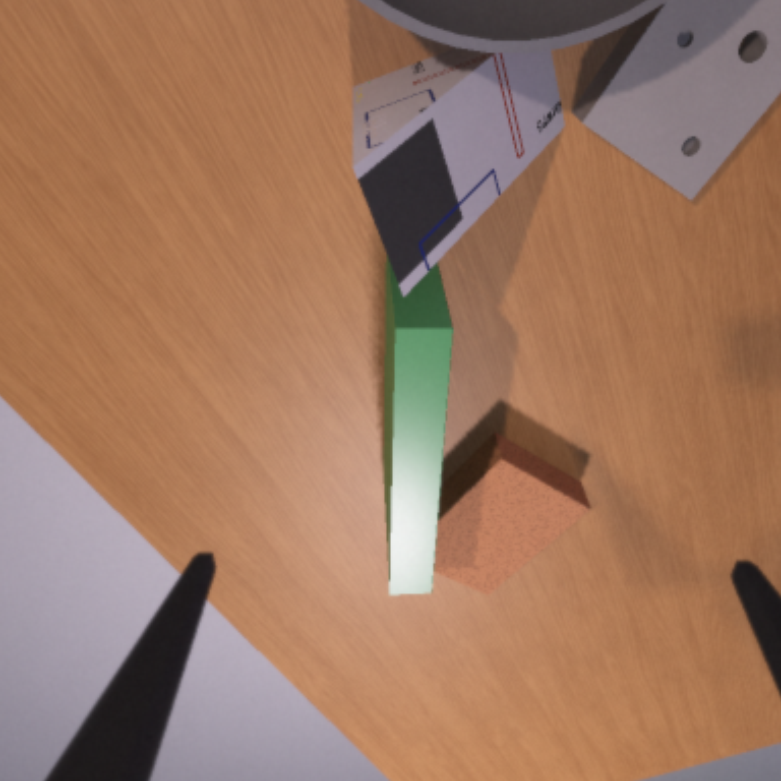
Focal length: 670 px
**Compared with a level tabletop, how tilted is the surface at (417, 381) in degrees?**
0 deg

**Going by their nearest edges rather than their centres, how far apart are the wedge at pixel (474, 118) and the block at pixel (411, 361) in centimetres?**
3 centimeters

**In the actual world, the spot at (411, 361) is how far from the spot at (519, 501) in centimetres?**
21 centimeters

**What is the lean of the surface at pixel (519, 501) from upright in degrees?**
90 deg

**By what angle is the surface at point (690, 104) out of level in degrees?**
0 deg

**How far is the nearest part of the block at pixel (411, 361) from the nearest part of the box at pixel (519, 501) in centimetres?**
2 centimeters

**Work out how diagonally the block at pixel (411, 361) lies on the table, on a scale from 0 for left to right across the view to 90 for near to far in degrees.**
89 deg

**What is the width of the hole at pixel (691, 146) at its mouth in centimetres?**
1 centimeter

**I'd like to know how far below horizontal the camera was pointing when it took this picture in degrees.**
55 deg

